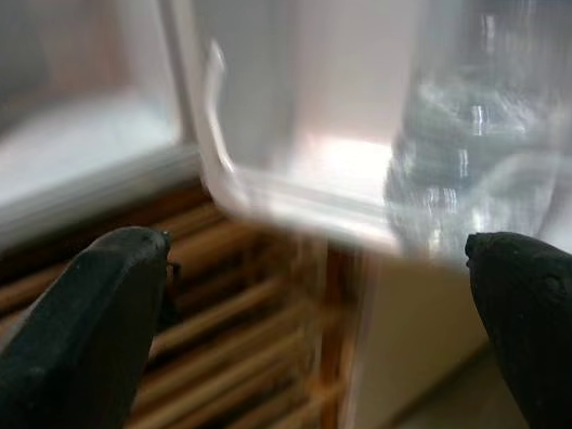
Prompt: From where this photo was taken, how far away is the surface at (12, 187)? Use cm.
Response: 32.9 cm.

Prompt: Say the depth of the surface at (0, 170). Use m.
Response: 0.345 m.

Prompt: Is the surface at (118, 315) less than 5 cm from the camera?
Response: No.

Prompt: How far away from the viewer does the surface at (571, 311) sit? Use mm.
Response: 66 mm.

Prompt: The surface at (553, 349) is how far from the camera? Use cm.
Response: 7.1 cm.

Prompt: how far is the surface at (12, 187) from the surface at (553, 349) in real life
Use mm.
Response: 361 mm.

